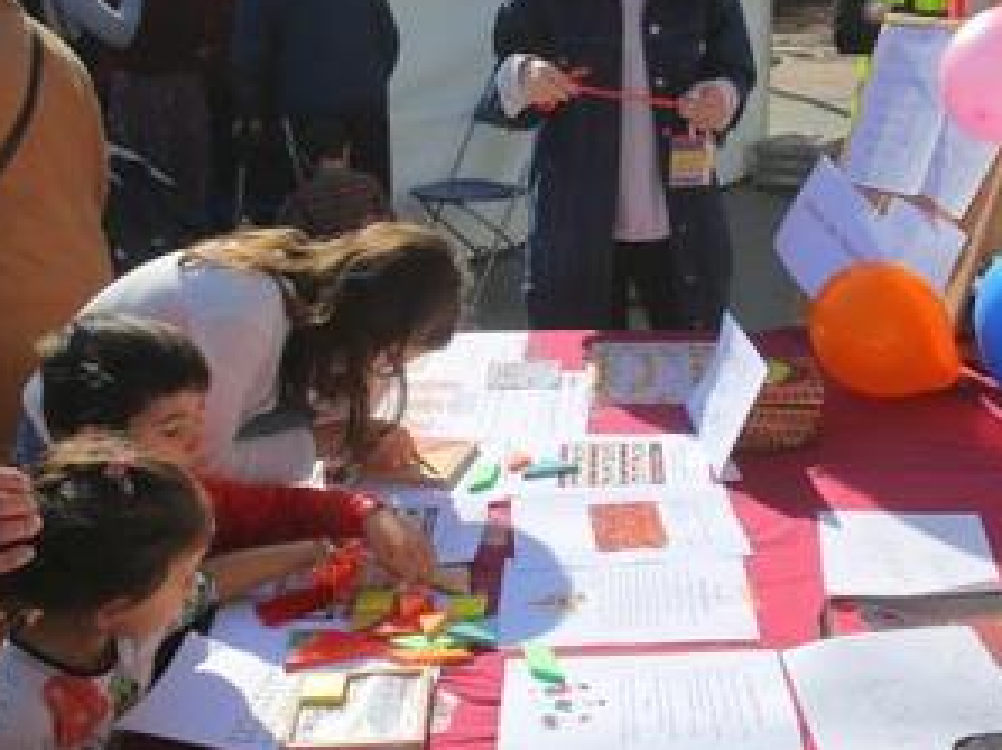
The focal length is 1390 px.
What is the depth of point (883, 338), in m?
2.326
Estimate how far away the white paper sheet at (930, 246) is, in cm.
260.9
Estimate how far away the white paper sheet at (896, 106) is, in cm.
277.7
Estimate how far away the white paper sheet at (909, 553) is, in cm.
183.6
